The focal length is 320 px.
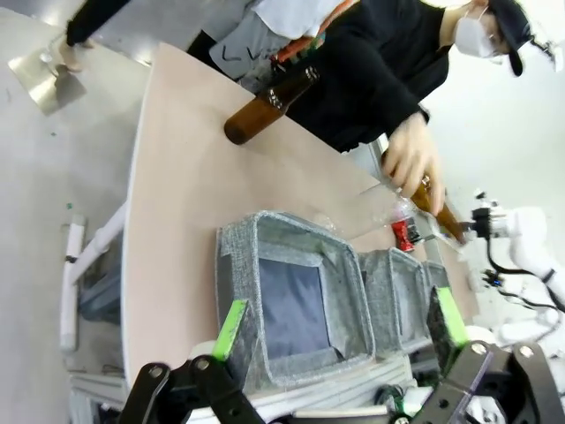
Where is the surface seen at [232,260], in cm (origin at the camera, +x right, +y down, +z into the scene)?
(-6.5, 5.6, 40.5)

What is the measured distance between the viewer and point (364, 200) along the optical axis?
0.611 meters

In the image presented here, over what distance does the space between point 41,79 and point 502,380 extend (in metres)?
1.657

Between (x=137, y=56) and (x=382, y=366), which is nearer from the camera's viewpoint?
(x=382, y=366)

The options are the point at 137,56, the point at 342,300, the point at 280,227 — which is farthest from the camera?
the point at 137,56

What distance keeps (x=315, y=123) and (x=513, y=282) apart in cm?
169.3

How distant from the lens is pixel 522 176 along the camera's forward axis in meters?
2.656

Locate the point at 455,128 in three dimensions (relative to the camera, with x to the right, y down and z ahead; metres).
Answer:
(1.862, -0.950, 3.007)

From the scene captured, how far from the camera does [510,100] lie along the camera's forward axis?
8.524 feet

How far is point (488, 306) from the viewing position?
2700 millimetres

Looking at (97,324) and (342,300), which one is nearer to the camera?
(342,300)

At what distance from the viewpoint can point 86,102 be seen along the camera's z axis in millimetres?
1222

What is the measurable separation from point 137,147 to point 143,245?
0.140 meters

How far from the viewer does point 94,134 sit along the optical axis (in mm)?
1210

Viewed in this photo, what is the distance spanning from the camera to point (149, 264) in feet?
1.172

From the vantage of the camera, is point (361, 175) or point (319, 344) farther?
point (361, 175)

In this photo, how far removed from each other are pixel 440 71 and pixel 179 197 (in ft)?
2.757

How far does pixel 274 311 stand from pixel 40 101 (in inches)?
52.52

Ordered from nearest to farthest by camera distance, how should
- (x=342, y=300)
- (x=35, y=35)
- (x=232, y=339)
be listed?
(x=232, y=339), (x=342, y=300), (x=35, y=35)

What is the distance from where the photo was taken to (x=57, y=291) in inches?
35.00

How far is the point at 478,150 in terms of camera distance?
2.916 m

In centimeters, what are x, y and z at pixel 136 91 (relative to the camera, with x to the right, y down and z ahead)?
(-77.3, -66.1, 147.7)

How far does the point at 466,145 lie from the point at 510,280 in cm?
184.2
